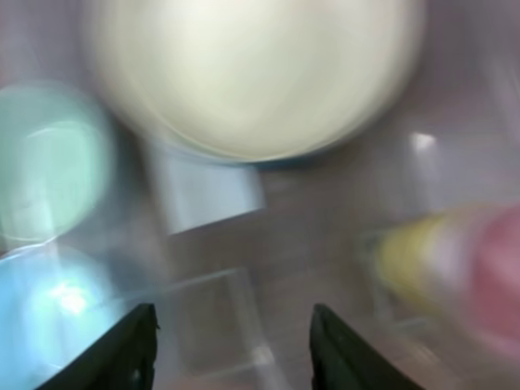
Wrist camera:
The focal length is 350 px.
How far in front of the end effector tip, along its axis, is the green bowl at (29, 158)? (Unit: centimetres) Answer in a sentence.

The remaining forward travel before the fingers are even with the green bowl at (29, 158) is 21.1 centimetres.

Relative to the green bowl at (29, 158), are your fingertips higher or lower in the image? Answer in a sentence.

In the image, the fingertips appear lower than the green bowl at (29, 158).

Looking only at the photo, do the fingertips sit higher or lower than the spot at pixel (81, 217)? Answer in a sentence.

The fingertips are lower in the photo.

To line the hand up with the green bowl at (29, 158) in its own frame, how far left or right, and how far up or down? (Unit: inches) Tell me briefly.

You'd move 6.9 inches left and 1.2 inches down.

